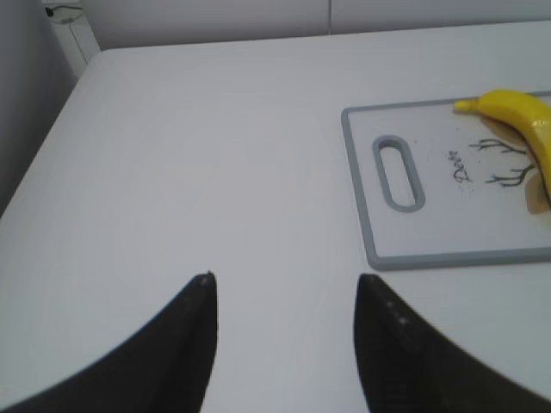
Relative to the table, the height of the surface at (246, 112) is 0mm.
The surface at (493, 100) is 29mm above the table.
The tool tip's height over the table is 231mm.
